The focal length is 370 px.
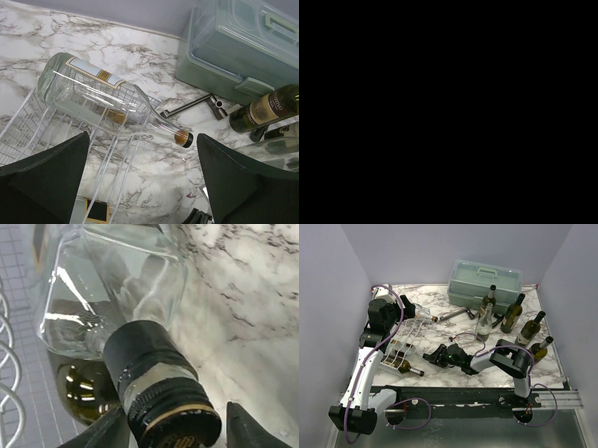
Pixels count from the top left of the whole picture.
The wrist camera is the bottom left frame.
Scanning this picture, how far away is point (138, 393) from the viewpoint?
12.2cm

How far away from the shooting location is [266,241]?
0.449ft

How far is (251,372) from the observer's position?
165 millimetres

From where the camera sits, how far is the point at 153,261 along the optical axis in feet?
0.569

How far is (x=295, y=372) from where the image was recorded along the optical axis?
0.133 metres

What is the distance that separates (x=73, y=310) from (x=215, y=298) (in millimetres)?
70

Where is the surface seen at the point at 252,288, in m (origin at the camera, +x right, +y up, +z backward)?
(0.043, 0.020, -0.151)

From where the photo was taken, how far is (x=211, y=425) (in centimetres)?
11.7

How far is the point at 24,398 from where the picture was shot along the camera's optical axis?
57.9 centimetres

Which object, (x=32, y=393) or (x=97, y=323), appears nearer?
(x=97, y=323)

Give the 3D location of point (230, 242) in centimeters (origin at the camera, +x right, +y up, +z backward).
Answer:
(3.6, 4.1, -16.3)

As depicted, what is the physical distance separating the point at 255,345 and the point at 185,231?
84 mm

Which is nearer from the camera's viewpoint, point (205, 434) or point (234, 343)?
point (205, 434)

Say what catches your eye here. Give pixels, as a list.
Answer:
- clear bottle (92,297)

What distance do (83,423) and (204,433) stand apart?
0.493 ft

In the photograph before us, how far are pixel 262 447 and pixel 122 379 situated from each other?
59 millimetres

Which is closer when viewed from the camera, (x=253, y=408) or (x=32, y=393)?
(x=253, y=408)

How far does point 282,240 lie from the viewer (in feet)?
0.421
